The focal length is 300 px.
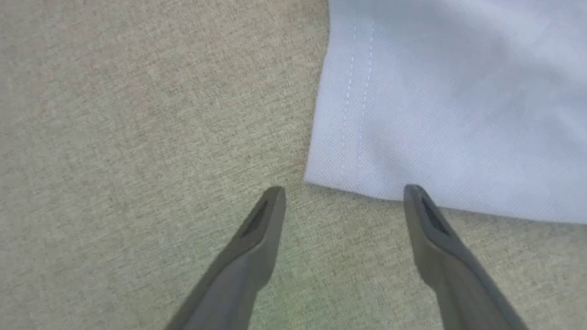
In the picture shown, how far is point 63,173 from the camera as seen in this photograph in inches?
5.51

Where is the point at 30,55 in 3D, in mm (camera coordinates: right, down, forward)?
(-120, -50, 150)

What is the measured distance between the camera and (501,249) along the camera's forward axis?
108 millimetres

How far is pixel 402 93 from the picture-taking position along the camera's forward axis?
114mm

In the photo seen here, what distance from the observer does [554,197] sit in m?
0.105

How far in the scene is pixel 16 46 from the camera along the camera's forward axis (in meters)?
0.153

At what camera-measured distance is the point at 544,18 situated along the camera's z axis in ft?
0.349

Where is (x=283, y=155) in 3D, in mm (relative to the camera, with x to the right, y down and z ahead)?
(-4, -4, 123)

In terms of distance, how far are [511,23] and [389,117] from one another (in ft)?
0.193

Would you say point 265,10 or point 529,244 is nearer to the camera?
point 529,244

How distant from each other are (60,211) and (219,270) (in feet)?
0.344

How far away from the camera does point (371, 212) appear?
4.57 inches

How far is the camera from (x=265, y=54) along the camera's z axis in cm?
12.8

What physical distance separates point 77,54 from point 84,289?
10.3 cm

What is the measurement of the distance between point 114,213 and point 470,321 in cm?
13.5

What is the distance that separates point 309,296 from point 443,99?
9.4 centimetres

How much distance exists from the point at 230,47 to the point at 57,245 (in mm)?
112

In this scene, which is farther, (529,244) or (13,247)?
(13,247)

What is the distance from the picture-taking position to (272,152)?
124 millimetres

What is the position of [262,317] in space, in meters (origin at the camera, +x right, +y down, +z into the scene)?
(-0.012, 0.061, 0.121)

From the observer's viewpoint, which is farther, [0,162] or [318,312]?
[0,162]
